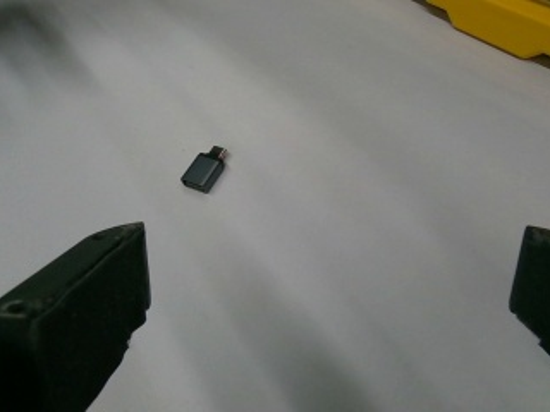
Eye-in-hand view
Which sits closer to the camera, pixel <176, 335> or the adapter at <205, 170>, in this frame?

Pretty sure it's pixel <176, 335>.

